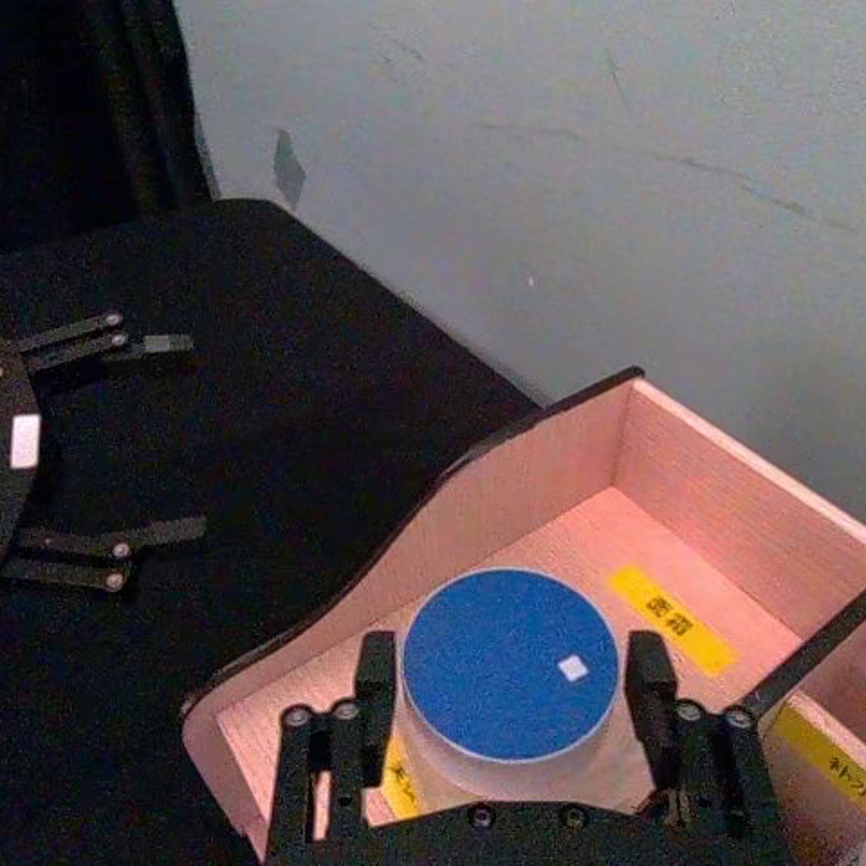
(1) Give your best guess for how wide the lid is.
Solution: 4.6 centimeters.
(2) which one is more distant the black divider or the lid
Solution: The black divider.
